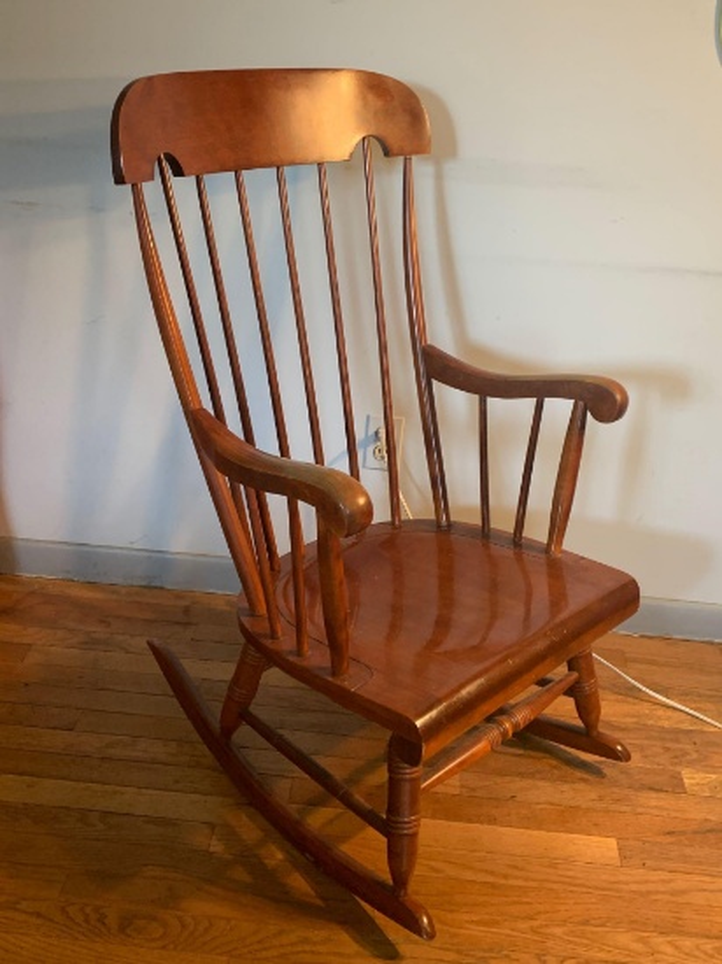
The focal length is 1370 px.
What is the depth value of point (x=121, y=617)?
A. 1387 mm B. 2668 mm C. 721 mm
B
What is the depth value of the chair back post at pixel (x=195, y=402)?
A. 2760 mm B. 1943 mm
B
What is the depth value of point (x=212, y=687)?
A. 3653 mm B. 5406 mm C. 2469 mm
C
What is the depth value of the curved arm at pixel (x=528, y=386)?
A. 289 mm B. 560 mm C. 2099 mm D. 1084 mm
C
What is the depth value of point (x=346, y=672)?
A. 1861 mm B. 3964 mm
A
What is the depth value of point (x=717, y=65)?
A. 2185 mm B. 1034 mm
A
